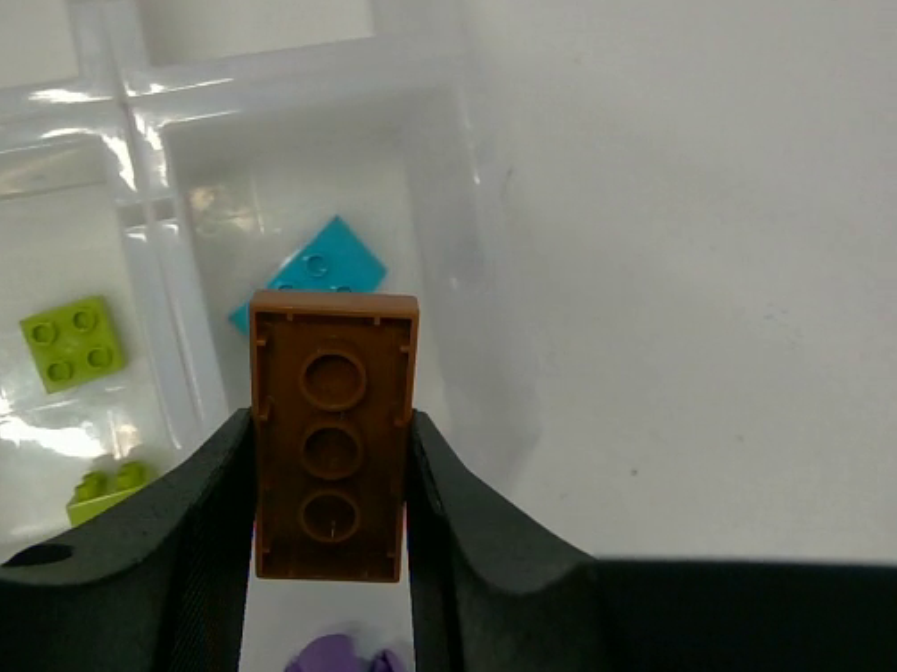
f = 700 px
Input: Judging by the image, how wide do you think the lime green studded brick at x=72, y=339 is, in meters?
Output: Approx. 0.032 m.
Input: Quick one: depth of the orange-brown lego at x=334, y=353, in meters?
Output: Approx. 0.128 m.
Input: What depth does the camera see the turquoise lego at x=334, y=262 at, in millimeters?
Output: Approx. 277 mm.
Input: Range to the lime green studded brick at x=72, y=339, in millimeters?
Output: Approx. 278 mm.
